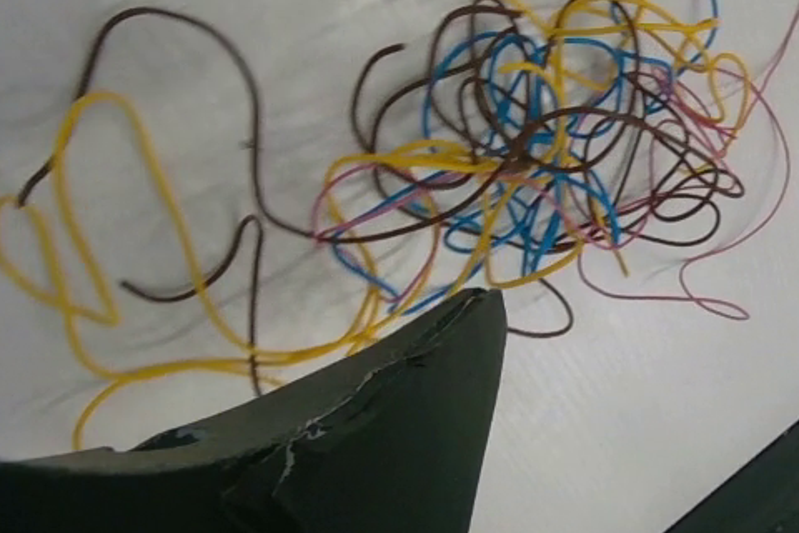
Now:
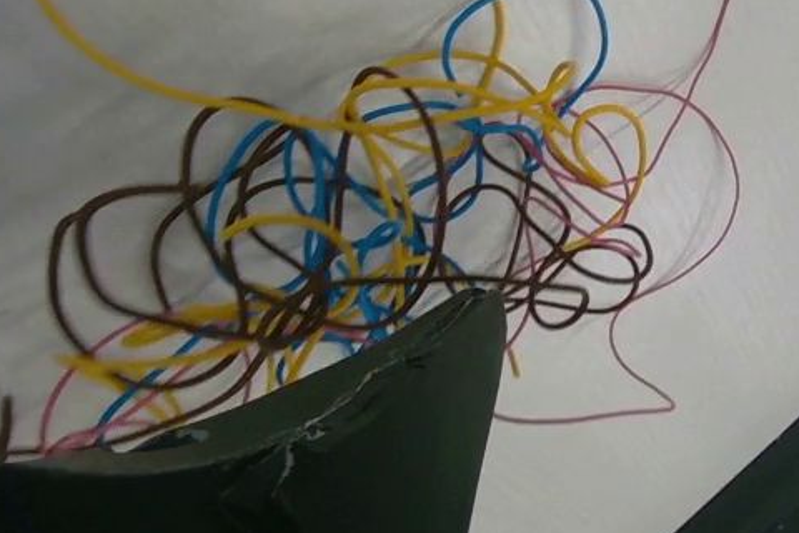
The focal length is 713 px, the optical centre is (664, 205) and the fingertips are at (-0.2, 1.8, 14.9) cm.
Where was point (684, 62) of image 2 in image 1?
[762, 60]
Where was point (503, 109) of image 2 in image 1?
[655, 42]
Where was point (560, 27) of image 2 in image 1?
[684, 10]
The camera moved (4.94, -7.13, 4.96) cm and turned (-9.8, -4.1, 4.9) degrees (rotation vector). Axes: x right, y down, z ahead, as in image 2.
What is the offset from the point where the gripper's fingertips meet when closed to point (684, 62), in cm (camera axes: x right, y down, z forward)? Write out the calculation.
Match in image 1: (762, 60)
Lens distortion: small
Without the rotation = (762, 60) rotated by (9.8, 4.1, -4.9) degrees = (802, -86)
Disparity in y = -86 − 62 = -148 px
Pixels from centre = -86 − 205 = -291 px
Depth = (focal length × move down − pixels from centre × move ahead) / disparity = (713 × (-7.13) − (-291) × 4.96) / (-148) = (-5083.69 − (-1443.36)) / (-148) = -3640.33 / (-148) = 24.6 cm
Right of the camera = (x − centre x) × depth / focal length = (684 − 664) × 24.6 / 713 = 0.7 cm
Down from the camera = (y − centre y) × depth / focal length = (62 − 205) × 24.6 / 713 = -4.9 cm
Offset = (right, down, depth) − fingertips = (0.7, -4.9, 24.6) − (-0.2, 1.8, 14.9) = (0.9, -6.7, 9.7) cm
If I closed now, would that point be between the fingertips? no
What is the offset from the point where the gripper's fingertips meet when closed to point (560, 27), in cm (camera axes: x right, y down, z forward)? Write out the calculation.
Match in image 1: (684, 10)
Lens distortion: small
Without the rotation = (684, 10) rotated by (9.8, 4.1, -4.9) degrees = (715, -133)
Disparity in y = -133 − 27 = -160 px
Pixels from centre = -133 − 205 = -338 px
Depth = (focal length × move down − pixels from centre × move ahead) / disparity = (713 × (-7.13) − (-338) × 4.96) / (-160) = (-5083.69 − (-1676.48)) / (-160) = -3407.21 / (-160) = 21.3 cm
Right of the camera = (x − centre x) × depth / focal length = (560 − 664) × 21.3 / 713 = -3.1 cm
Down from the camera = (y − centre y) × depth / focal length = (27 − 205) × 21.3 / 713 = -5.3 cm
Offset = (right, down, depth) − fingertips = (-3.1, -5.3, 21.3) − (-0.2, 1.8, 14.9) = (-2.9, -7.1, 6.4) cm
If I closed now, would that point be between the fingertips? no
